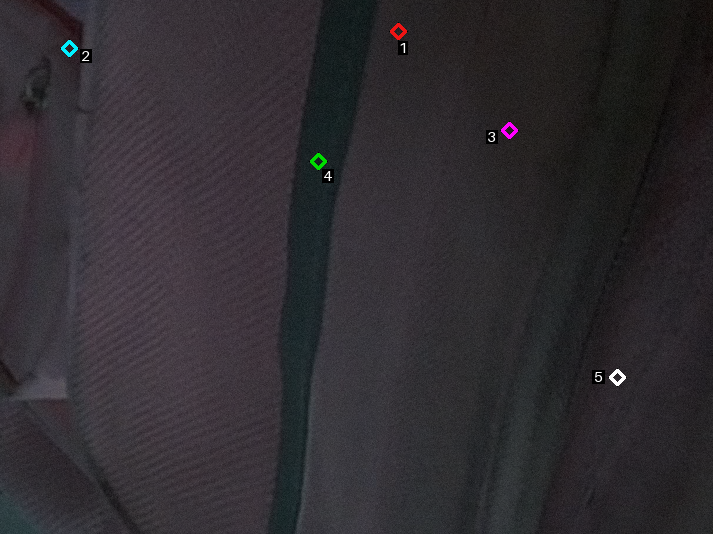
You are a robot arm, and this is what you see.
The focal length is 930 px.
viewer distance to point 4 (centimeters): 14
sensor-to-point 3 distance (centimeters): 11
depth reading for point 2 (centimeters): 25
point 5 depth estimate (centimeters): 12
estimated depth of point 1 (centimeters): 12
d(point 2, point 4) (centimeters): 14
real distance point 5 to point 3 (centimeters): 4
